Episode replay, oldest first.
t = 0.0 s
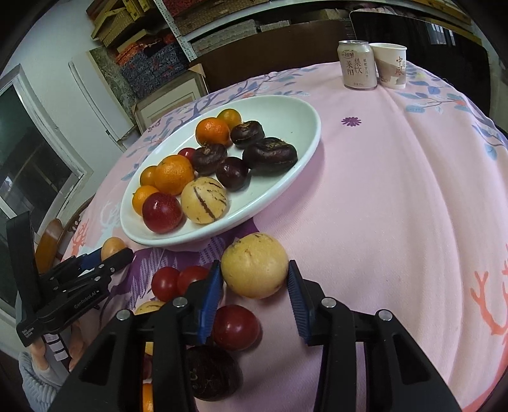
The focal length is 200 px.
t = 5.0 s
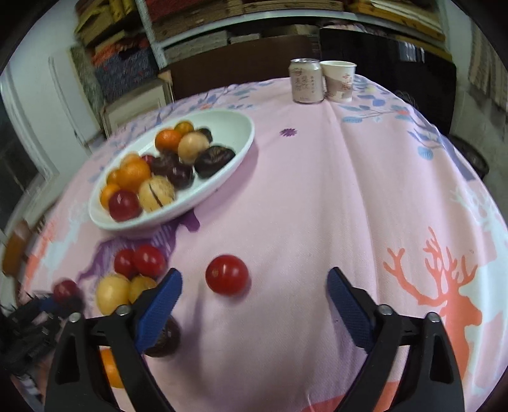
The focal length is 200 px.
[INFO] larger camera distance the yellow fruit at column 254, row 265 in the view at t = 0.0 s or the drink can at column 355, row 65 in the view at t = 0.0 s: The drink can.
